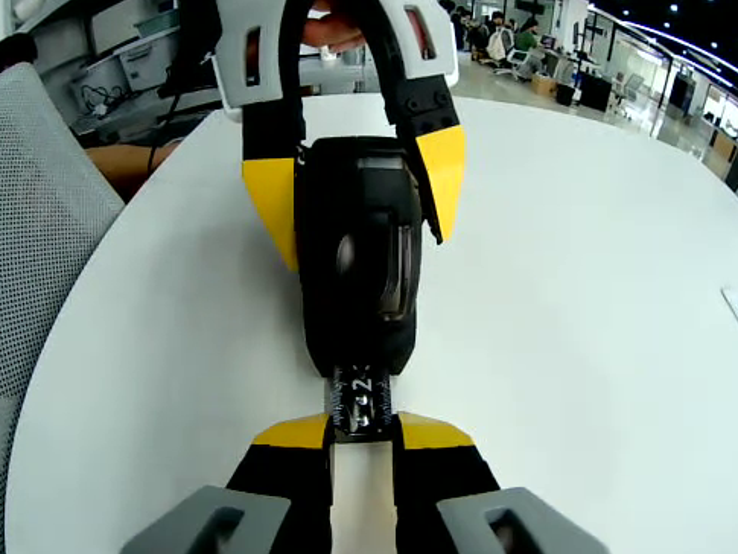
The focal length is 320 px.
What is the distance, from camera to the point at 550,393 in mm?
133

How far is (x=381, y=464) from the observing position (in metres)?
0.11

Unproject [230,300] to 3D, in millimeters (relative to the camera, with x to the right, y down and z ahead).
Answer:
(-78, 14, 170)

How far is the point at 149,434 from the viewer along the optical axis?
0.369 ft

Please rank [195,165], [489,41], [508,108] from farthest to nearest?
[489,41], [508,108], [195,165]

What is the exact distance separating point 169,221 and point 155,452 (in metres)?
0.18

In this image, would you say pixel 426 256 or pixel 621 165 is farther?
pixel 621 165

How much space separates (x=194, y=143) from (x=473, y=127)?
0.35 m

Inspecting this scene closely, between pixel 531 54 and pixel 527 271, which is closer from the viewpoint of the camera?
pixel 527 271

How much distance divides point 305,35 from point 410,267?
11.2 cm

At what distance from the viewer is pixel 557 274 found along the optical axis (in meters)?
0.19

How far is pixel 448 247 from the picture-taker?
0.20 metres

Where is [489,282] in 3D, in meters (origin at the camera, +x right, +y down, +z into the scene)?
(0.071, 0.004, 0.182)

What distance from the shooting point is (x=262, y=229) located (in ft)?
0.70

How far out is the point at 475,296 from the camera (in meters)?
0.17

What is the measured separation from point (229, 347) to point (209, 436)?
47 millimetres

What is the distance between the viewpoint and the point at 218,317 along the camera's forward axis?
162 mm
